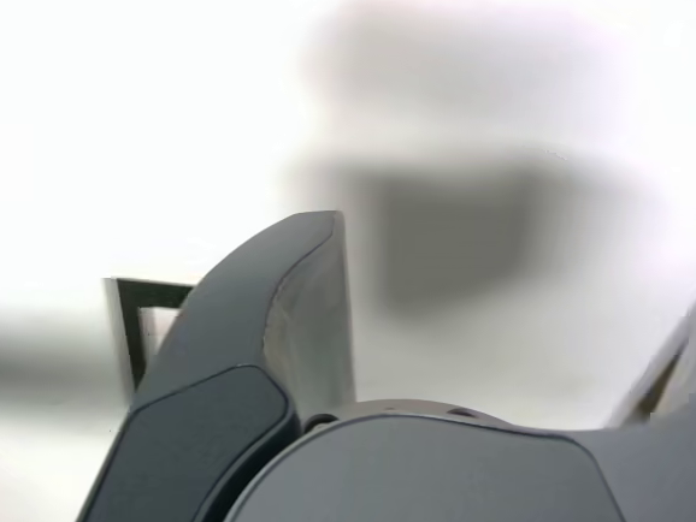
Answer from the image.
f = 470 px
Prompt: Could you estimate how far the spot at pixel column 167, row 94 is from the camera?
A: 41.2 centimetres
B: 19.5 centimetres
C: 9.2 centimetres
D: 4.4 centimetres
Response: B

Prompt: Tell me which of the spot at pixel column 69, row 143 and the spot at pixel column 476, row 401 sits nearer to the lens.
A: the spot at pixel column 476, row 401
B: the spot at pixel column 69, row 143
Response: B

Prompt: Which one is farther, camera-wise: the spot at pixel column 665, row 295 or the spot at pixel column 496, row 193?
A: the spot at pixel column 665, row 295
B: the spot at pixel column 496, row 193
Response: A

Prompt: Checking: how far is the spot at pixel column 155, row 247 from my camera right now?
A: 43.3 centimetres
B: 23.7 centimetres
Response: B

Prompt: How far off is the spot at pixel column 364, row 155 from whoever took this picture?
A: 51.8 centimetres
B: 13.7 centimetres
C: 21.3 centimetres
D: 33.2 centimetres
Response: C

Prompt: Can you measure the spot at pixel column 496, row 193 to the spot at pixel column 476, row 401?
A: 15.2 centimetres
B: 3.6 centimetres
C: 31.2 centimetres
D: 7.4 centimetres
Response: A

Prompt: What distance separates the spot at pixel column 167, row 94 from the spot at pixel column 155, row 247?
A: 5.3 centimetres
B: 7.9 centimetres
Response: B

